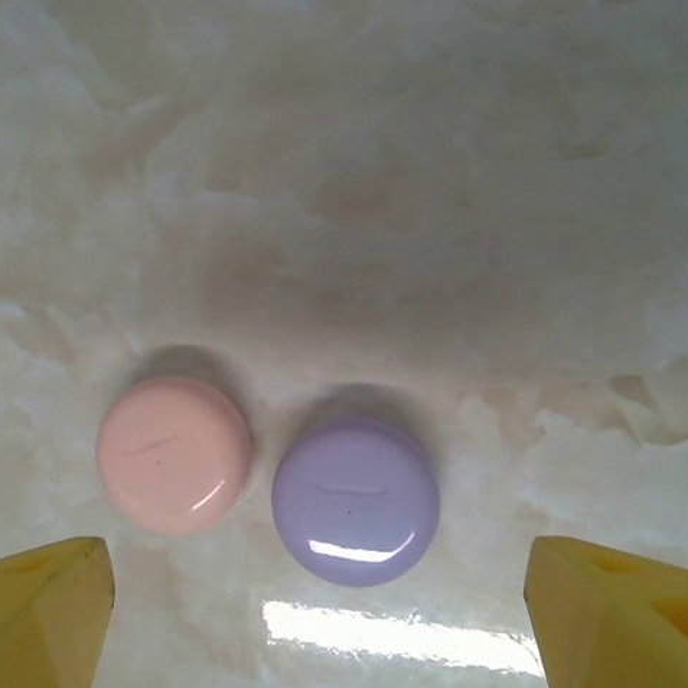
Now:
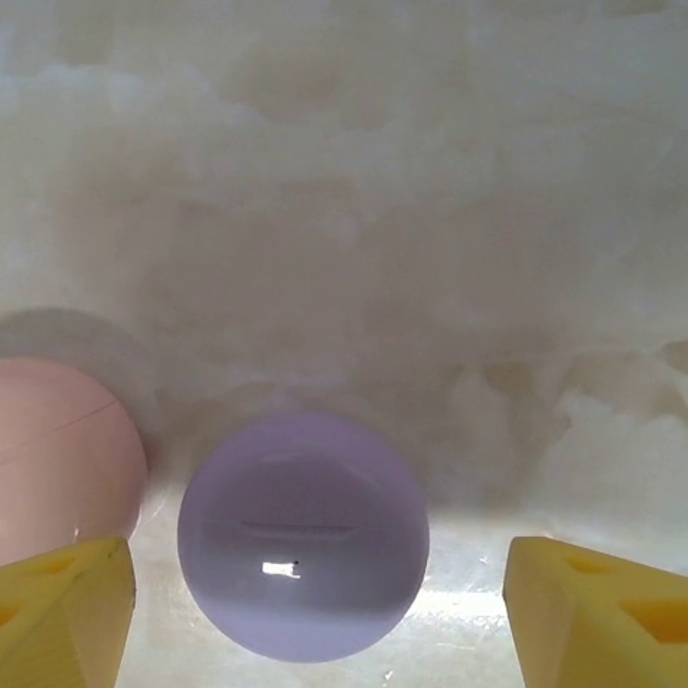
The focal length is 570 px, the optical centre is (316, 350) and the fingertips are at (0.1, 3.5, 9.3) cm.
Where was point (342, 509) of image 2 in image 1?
[380, 477]
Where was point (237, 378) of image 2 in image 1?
[313, 394]
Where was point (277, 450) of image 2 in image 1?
[339, 438]
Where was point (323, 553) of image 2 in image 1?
[368, 507]
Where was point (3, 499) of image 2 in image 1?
[165, 464]
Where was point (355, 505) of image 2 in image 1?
[388, 475]
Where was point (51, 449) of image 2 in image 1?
[196, 433]
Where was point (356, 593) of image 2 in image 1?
[387, 532]
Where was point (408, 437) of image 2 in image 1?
[429, 438]
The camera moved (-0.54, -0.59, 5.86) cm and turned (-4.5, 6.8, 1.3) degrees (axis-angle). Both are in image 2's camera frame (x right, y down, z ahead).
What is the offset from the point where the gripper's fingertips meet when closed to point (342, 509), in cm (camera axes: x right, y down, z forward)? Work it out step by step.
Match in image 1: (380, 477)
Lens distortion: small
With the camera's turn undone = (380, 477) rotated by (4.5, -6.8, -1.3) degrees = (314, 429)
Disparity in y = 429 - 509 = -80 px
Pixels from centre = 429 - 350 = 79 px
Depth = (focal length * move down - pixels from centre * move ahead) / disparity = (570 * (-0.59) - 79 * 5.86) / (-80) = (-336.3 - 462.94) / (-80) = -799.24 / (-80) = 10.0 cm
Right of the camera = (x - centre x) * depth / focal length = (342 - 316) * 10.0 / 570 = 0.5 cm
Down from the camera = (y - centre y) * depth / focal length = (509 - 350) * 10.0 / 570 = 2.8 cm
From the fingertips = (right, down, depth) - fingertips = (0.5, 2.8, 10.0) - (0.1, 3.5, 9.3) = (0.4, -0.7, 0.7) cm
Would closing now pinch that exact spot? maybe
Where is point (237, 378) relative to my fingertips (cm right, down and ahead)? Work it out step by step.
Match in image 1: (313, 394)
Lens distortion: small
With the camera's turn undone = (313, 394) rotated by (4.5, -6.8, -1.3) degrees = (246, 350)
Disparity in y = 350 - 378 = -28 px
Pixels from centre = 350 - 350 = 0 px
Depth = (focal length * move down - pixels from centre * move ahead) / disparity = (570 * (-0.59) - 0 * 5.86) / (-28) = (-336.3 - 0) / (-28) = -336.3 / (-28) = 12.0 cm
Right of the camera = (x - centre x) * depth / focal length = (237 - 316) * 12.0 / 570 = -1.7 cm
Down from the camera = (y - centre y) * depth / focal length = (378 - 350) * 12.0 / 570 = 0.6 cm
From the fingertips = (right, down, depth) - fingertips = (-1.7, 0.6, 12.0) - (0.1, 3.5, 9.3) = (-1.8, -2.9, 2.7) cm
Would closing now pinch that exact spot? no
